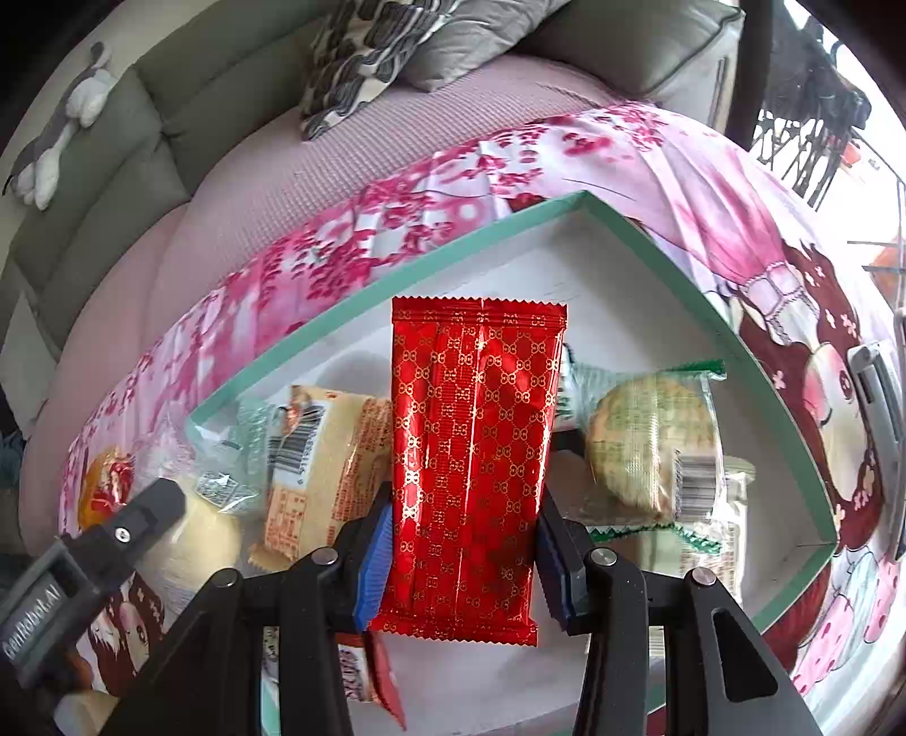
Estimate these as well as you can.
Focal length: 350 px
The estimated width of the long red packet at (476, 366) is 4 centimetres.
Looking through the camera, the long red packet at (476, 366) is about 10 centimetres away.
